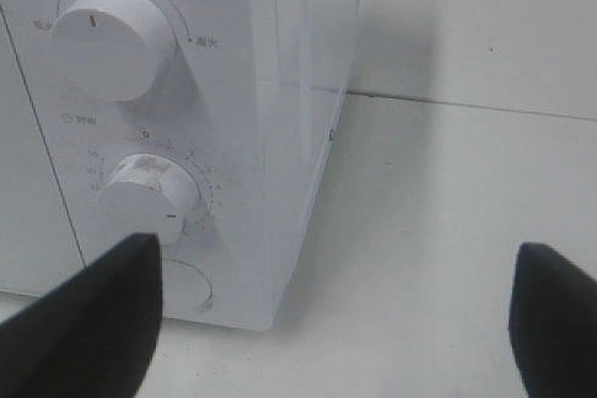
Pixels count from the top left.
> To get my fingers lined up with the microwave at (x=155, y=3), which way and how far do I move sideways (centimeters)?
left by 6.2 centimeters
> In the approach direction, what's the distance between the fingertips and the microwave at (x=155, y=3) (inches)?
4.4 inches
